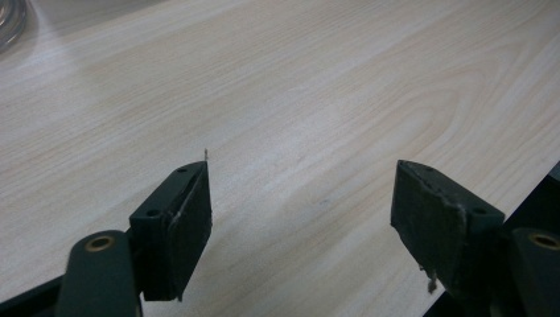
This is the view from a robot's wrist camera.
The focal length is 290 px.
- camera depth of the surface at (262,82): 157 mm.
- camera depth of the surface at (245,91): 153 mm.
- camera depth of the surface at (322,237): 123 mm.
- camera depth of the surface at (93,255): 58 mm.
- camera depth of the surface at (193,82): 153 mm.
